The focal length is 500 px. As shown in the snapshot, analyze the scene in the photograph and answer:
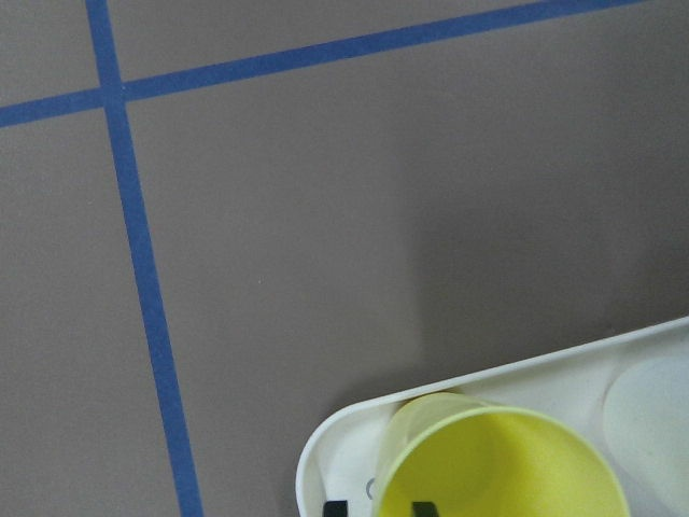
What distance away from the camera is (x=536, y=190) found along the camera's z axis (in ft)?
0.794

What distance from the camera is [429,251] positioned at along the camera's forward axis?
23.8 centimetres

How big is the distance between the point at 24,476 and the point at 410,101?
0.249m

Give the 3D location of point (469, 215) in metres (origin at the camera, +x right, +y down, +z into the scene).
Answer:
(0.060, -0.022, 0.240)

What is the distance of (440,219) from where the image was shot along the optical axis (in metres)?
0.240

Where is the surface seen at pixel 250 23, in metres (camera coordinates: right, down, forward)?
(-0.046, -0.116, 0.244)

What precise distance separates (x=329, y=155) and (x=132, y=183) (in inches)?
3.70

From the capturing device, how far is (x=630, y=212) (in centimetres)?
24.3

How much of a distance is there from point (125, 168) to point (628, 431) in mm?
250

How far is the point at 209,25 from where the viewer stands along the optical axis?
0.799 feet

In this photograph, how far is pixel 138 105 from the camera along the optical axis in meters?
0.239

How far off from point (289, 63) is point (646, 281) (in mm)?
202

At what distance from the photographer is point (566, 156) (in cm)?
24.4

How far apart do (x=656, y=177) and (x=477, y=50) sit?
0.352 feet

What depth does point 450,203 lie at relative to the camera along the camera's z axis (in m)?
0.240

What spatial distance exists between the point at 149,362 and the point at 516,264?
0.178m

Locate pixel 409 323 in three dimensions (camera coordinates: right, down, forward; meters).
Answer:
(0.030, 0.029, 0.235)

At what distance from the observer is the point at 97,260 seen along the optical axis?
233 millimetres
